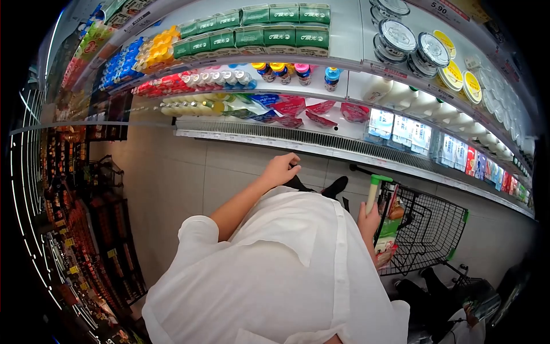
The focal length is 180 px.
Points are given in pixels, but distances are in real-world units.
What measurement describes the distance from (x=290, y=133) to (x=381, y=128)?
0.557 metres

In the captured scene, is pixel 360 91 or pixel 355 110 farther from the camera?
pixel 355 110

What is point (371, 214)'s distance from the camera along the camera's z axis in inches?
21.62

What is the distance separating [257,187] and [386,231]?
0.726 metres

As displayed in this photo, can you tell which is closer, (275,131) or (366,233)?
(366,233)

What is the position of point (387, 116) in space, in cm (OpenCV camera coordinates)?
(56.7, -32.4, 73.3)

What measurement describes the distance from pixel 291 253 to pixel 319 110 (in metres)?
0.855

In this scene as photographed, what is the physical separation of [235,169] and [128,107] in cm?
235.2

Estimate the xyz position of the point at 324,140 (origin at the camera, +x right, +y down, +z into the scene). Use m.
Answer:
(0.295, -0.243, 1.039)

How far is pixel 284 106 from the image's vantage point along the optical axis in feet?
2.904

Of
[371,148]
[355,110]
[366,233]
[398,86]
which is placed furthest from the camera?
[371,148]

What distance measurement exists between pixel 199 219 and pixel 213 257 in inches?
5.19

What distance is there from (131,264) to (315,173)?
4593mm

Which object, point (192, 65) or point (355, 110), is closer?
point (192, 65)

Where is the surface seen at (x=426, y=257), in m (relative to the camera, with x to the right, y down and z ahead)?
(0.970, 0.499, 0.748)

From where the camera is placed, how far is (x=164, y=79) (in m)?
0.665

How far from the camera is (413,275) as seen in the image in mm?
1377

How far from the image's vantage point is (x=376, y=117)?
74.9 centimetres

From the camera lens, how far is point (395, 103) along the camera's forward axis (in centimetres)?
52.2

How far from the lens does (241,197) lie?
49.5 cm

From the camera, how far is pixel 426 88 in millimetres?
283

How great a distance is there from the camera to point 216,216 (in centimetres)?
47.4

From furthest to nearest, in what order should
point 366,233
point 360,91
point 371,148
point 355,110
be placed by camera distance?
point 371,148 → point 355,110 → point 360,91 → point 366,233
